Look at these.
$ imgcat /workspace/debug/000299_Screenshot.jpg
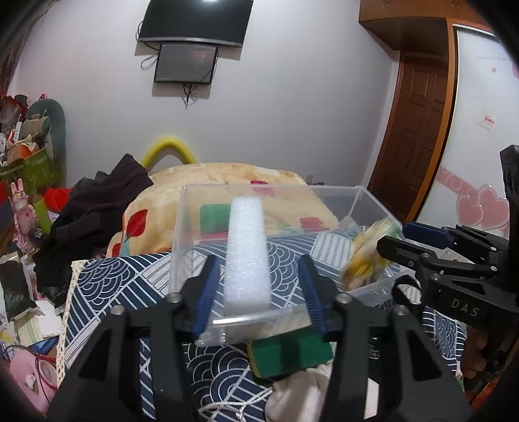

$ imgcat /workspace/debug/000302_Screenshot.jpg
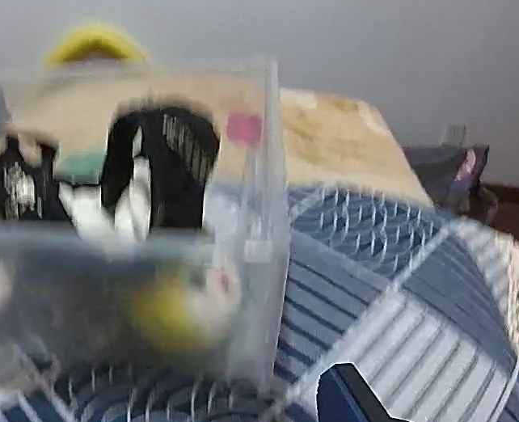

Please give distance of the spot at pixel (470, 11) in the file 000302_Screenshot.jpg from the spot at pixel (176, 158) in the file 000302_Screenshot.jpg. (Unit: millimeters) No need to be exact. Roughly 1664mm
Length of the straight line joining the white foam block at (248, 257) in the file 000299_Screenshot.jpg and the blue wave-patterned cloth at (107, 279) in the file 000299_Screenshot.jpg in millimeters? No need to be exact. Roughly 169mm
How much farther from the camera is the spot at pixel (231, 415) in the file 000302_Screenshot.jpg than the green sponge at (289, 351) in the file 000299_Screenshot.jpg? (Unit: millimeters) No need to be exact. 54mm
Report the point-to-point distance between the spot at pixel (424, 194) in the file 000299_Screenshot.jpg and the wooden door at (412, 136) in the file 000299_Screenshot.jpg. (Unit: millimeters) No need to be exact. Roughly 924mm
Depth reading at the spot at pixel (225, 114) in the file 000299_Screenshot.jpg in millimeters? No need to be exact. Roughly 1298mm
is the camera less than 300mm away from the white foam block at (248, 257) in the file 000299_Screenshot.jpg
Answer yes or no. Yes
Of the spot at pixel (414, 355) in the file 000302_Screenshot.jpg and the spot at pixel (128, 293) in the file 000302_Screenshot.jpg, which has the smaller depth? The spot at pixel (128, 293) in the file 000302_Screenshot.jpg
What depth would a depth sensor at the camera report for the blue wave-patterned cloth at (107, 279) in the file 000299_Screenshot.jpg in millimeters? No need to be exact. Roughly 163mm
